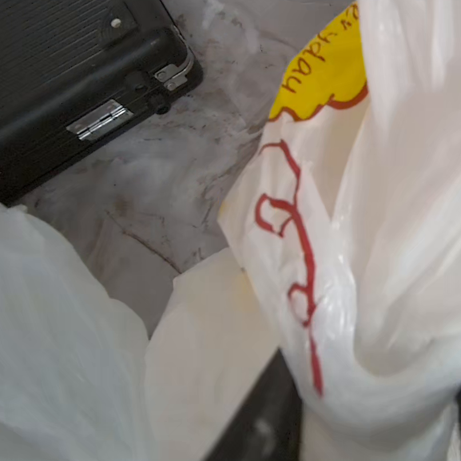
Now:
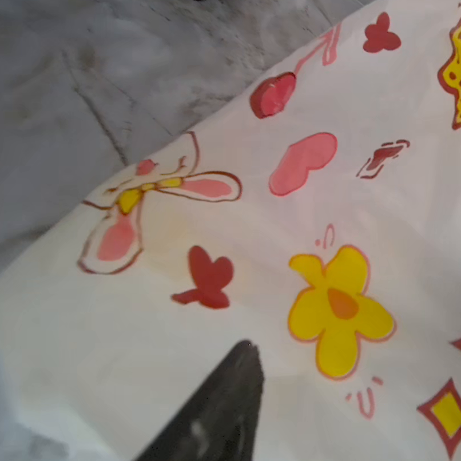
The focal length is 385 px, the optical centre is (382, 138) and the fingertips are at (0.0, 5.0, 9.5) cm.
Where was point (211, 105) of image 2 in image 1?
[217, 185]
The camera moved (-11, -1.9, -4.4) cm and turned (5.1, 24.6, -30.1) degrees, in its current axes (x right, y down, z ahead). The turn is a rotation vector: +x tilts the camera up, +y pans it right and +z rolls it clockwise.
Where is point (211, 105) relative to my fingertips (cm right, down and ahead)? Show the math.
Same point in image 1: (217, 185)
Lens distortion: small
Corrected for the turn = (217, 185) rotated by (-5.1, -24.6, 30.1) degrees = (-49, 65)
Shift in x = -49 - 211 = -260 px
Pixels from centre = -49 - 382 = -431 px
Depth = (focal length × move right - pixels from centre × move ahead) / shift = (385 × (-11) - (-431) × (-4.4)) / (-260) = (-4235 - 1896.4) / (-260) = -6131.4 / (-260) = 23.6 cm
Right of the camera = (x - centre x) × depth / focal length = (211 - 382) × 23.6 / 385 = -10.5 cm
Down from the camera = (y - centre y) × depth / focal length = (105 - 138) × 23.6 / 385 = -2.0 cm
From the fingertips = (right, down, depth) - fingertips = (-10.5, -2.0, 23.6) - (0.0, 5.0, 9.5) = (-10.5, -7.0, 14.1) cm
Would the fingertips close on that exact spot? no
